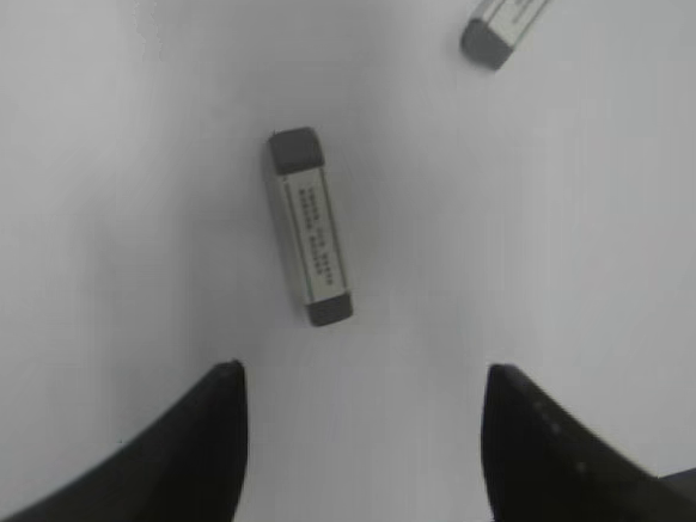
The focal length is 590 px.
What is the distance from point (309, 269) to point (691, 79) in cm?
15.7

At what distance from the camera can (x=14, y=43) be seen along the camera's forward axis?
16.3 centimetres

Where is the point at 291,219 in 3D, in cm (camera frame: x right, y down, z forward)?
(-1.8, -1.4, 19.0)

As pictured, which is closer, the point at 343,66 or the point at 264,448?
the point at 343,66

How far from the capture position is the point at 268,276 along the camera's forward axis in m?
0.20

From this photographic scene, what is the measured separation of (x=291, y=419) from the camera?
0.22 m

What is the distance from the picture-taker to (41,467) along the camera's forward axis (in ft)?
0.67

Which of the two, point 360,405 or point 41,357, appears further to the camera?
point 360,405

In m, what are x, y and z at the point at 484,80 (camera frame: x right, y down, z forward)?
(0.046, -0.061, 0.197)

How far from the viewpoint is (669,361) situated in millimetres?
256

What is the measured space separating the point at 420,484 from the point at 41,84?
200 millimetres

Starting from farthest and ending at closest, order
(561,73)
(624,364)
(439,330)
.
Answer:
(624,364)
(439,330)
(561,73)

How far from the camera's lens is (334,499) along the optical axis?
23.8 centimetres

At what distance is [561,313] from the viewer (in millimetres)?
235

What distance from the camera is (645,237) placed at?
233mm

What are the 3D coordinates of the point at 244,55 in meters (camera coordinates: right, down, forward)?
(-0.031, -0.062, 0.177)

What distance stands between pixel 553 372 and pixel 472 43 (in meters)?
0.14

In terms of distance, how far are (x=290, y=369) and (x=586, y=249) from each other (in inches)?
4.82

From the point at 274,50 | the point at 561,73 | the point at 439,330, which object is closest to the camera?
the point at 274,50

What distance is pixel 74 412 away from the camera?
0.658 feet

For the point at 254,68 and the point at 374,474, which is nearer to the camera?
the point at 254,68

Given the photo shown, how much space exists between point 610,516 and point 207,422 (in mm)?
59

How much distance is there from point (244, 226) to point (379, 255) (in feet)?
0.16
